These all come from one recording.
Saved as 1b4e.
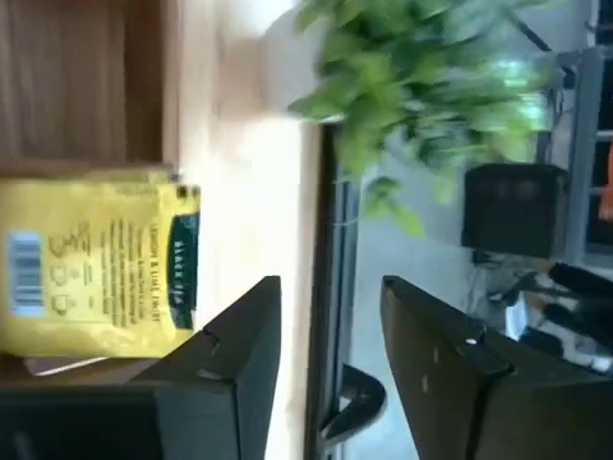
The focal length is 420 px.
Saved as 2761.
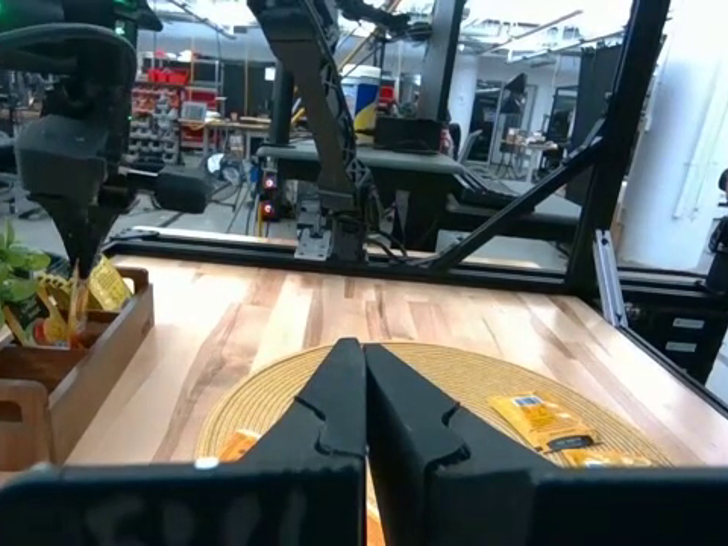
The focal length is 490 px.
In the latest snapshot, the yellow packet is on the right.
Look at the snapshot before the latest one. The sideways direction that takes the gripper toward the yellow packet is left.
